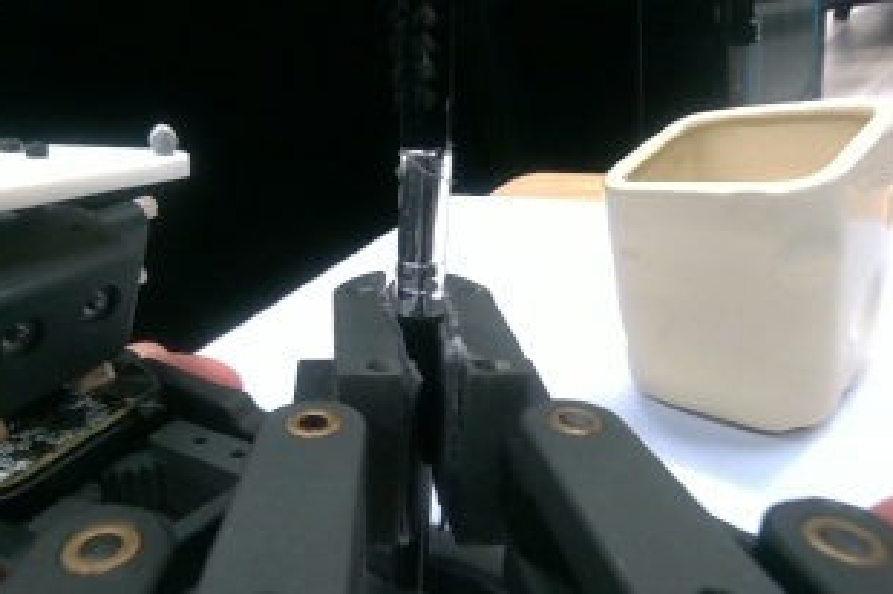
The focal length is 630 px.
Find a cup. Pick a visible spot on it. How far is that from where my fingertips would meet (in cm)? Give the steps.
Where the fingertips would meet: at (411, 382), depth ~ 11.2 cm
Cup: at (753, 260), depth ~ 21.0 cm
Ahead = object depth - fingertip depth = 21.0 - 11.2 = 9.8 cm
Right of the fingertips ~ 12.3 cm
Down from the fingertips ~ -3.5 cm
Total distance = sqrt(ahead**2 + right**2 + down**2) = sqrt(9.8**2 + 12.3**2 + (-3.5)**2) = 16.1 cm
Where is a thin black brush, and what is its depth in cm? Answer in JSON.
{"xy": [422, 217], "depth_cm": 9.2}
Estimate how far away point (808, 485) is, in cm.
22.8
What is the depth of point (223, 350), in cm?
47.2
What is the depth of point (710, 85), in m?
1.347
